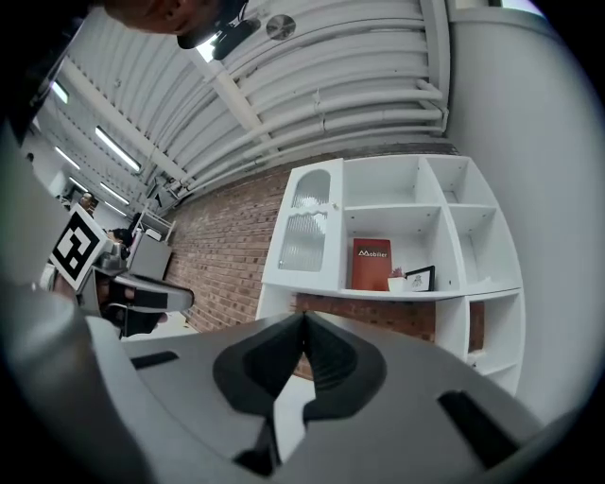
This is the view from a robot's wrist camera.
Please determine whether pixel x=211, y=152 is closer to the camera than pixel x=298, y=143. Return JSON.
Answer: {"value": false}
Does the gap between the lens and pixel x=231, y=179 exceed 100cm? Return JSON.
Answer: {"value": true}
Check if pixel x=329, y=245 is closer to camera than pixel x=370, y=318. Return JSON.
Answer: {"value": true}
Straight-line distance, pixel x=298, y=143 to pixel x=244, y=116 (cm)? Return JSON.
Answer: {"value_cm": 66.7}
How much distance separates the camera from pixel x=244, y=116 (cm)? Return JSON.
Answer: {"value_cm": 115.5}
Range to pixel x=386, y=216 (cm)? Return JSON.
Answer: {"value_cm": 54.4}
